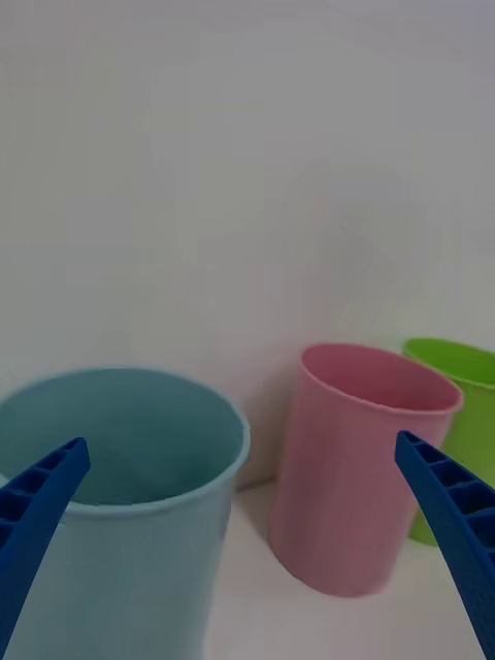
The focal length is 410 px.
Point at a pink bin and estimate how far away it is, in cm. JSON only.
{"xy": [352, 473], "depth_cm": 36.7}
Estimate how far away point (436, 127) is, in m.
0.481
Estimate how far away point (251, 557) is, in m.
0.443
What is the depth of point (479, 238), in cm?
60.0
